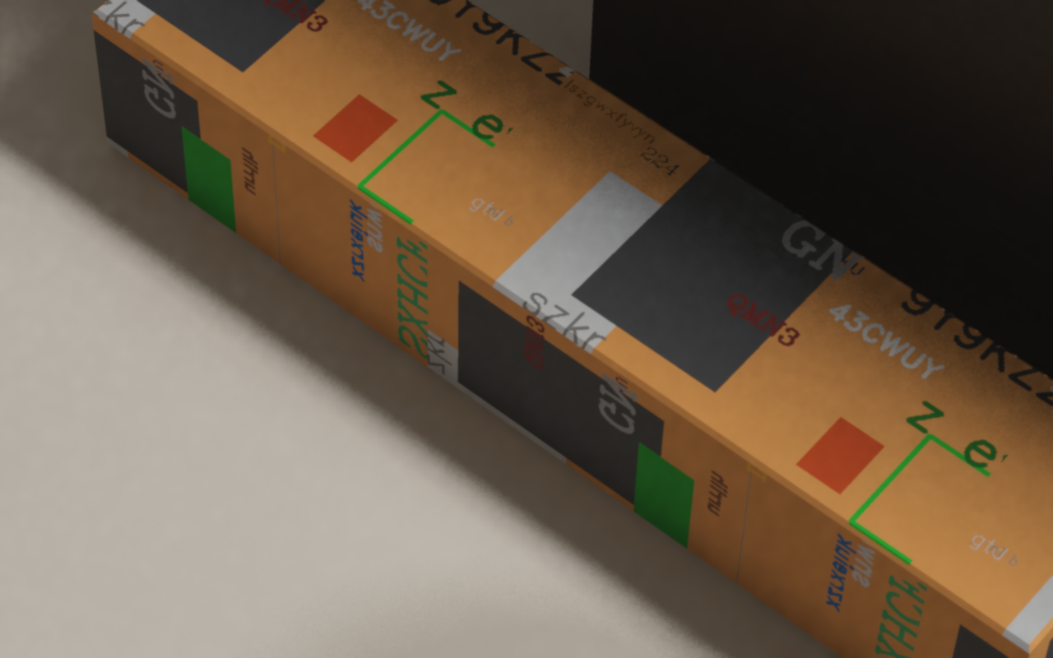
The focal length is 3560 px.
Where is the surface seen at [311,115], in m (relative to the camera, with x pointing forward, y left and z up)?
(0.581, 0.035, 0.035)

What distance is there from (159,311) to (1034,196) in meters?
0.149

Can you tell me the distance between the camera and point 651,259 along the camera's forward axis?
0.565 m

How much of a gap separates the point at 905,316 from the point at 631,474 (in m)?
0.051

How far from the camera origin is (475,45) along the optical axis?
23.24 inches

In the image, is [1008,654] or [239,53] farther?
[239,53]

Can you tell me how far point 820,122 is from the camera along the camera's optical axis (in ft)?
1.927

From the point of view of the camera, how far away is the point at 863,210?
1.957 ft

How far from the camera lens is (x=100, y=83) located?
0.609m

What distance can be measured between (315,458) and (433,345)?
2.7cm

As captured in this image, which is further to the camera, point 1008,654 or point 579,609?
point 579,609

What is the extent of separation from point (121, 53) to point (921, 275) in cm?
13.9

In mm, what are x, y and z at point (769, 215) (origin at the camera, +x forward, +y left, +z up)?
(571, -39, 18)

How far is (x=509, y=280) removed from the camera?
0.563 metres

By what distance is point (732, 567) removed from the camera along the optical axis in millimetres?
570

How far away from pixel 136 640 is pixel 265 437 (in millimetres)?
43

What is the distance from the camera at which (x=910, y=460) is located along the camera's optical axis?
1.786ft

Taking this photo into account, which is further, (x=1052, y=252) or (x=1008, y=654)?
(x=1052, y=252)

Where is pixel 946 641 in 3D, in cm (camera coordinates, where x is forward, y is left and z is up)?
(54.0, -6.4, -4.7)

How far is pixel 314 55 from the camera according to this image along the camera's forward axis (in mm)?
588
